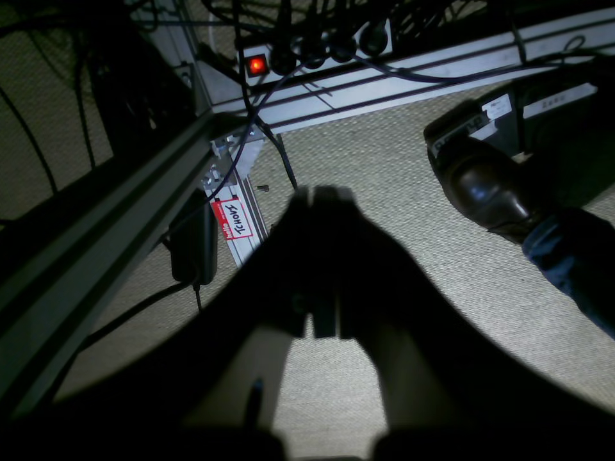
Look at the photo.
So how far away from us is the spot at (15,177) in this picture?
27.0 in

So how far away from us is the spot at (127,339) in this picture?
34.8 in

So how far away from us is the spot at (50,285) in this picture?
8.7 in

So how far away from us is the spot at (434,278) in this picture?
28.8 in

So how far away from us is the spot at (178,33) in this picture?
18.0 in

So how far away from us is the spot at (185,166) in this picture?
16.1 in

